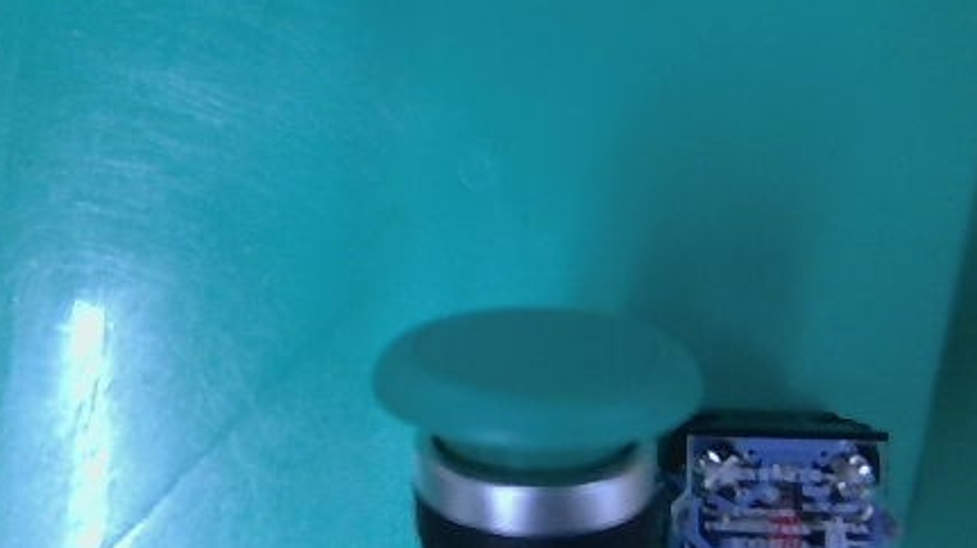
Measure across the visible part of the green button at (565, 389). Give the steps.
Real span ≈ 4.5 cm
Endpoints: (375, 389), (699, 389)
Span in the image = 699 − 375 = 324 px
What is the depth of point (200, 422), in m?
0.202
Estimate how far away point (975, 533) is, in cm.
19.7
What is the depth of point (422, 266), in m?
0.199
